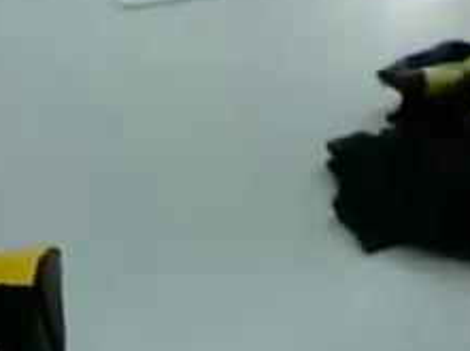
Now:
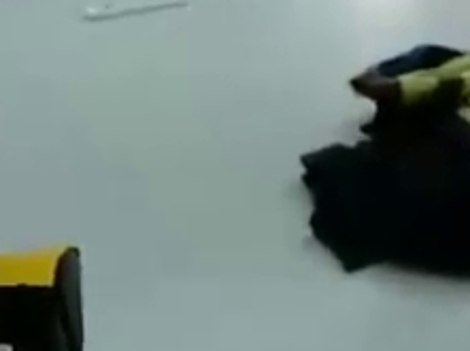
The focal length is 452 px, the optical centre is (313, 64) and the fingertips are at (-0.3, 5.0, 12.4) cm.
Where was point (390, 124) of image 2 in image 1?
[414, 114]
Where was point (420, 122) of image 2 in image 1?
[443, 113]
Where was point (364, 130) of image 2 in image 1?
[389, 119]
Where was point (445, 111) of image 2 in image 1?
[468, 103]
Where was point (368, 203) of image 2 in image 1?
[390, 188]
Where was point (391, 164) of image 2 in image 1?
[416, 153]
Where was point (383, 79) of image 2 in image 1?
[409, 71]
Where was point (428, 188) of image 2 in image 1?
[448, 175]
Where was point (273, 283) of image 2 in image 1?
[289, 269]
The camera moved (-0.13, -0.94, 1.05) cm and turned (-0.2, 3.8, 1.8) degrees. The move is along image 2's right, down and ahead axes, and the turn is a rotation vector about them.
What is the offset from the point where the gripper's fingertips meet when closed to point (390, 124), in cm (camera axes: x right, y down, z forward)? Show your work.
Match in image 1: (414, 114)
Lens distortion: small
Without the rotation = (414, 114) rotated by (0.2, -3.8, -1.8) degrees = (384, 109)
Disparity in y = 109 - 124 = -15 px
Pixels from centre = 109 - 64 = 45 px
Depth = (focal length * move down - pixels from centre * move ahead) / disparity = (452 * (-0.94) - 45 * 1.05) / (-15) = (-424.88 - 47.25) / (-15) = -472.13 / (-15) = 31.5 cm
Right of the camera = (x - centre x) * depth / focal length = (390 - 313) * 31.5 / 452 = 5.4 cm
Down from the camera = (y - centre y) * depth / focal length = (124 - 64) * 31.5 / 452 = 4.2 cm
From the fingertips = (right, down, depth) - fingertips = (5.4, 4.2, 31.5) - (-0.3, 5.0, 12.4) = (5.7, -0.8, 19.1) cm
Between the fingers? no
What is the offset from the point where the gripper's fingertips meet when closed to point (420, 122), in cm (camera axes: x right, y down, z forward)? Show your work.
Match in image 1: (443, 113)
Lens distortion: small
Without the rotation = (443, 113) rotated by (0.2, -3.8, -1.8) degrees = (412, 107)
Disparity in y = 107 - 122 = -15 px
Pixels from centre = 107 - 64 = 43 px
Depth = (focal length * move down - pixels from centre * move ahead) / disparity = (452 * (-0.94) - 43 * 1.05) / (-15) = (-424.88 - 45.15) / (-15) = -470.03 / (-15) = 31.3 cm
Right of the camera ~ 7.6 cm
Down from the camera ~ 4.1 cm
From the fingertips = (right, down, depth) - fingertips = (7.6, 4.1, 31.3) - (-0.3, 5.0, 12.4) = (7.9, -0.9, 18.9) cm
Between the fingers? no
